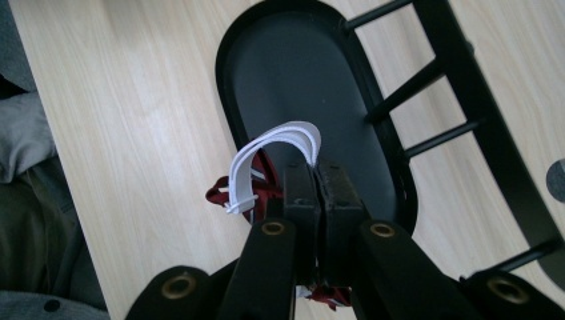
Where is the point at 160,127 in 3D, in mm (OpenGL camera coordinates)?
(-134, 37, -322)

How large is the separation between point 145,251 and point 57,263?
0.193m

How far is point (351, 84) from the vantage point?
31.5 centimetres

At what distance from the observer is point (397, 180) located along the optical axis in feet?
1.012

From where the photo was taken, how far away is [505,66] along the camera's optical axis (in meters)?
0.316

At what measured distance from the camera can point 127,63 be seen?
0.326 m

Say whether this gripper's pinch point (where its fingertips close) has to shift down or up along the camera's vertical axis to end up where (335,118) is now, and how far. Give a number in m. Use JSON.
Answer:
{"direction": "up", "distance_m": 0.055}

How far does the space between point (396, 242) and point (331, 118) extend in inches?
10.14

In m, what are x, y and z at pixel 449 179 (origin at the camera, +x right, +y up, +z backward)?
(0.182, -0.020, -0.311)

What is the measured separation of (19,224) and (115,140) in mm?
212

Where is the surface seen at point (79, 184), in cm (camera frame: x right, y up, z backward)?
(-22.5, -2.7, -32.0)

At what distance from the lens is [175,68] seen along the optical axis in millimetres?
324

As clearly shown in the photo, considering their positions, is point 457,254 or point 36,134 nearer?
point 457,254

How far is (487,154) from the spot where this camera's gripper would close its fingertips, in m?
0.097

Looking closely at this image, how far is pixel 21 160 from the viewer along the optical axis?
1.285ft

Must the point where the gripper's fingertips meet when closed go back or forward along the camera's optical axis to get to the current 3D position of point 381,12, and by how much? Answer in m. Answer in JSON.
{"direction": "forward", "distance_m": 0.026}

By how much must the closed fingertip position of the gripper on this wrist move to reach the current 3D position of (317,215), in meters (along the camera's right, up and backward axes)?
(0.001, -0.007, 0.034)

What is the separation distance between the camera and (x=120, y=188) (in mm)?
319

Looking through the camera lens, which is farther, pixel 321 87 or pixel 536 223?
pixel 321 87

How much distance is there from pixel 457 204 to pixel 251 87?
0.844 feet

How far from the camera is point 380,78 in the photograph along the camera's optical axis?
318mm

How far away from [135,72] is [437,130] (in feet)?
1.124

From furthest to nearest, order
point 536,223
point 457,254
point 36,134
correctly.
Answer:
point 36,134, point 457,254, point 536,223

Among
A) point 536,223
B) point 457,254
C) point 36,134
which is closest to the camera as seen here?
point 536,223

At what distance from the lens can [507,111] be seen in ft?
1.029

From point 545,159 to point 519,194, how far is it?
251mm

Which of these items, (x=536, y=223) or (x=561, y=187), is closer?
(x=536, y=223)
